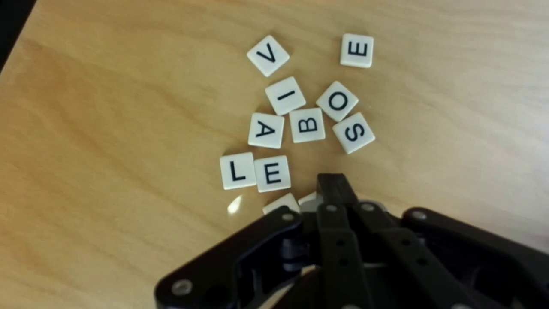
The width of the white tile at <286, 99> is 2 cm.
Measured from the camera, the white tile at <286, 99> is 18 cm away.
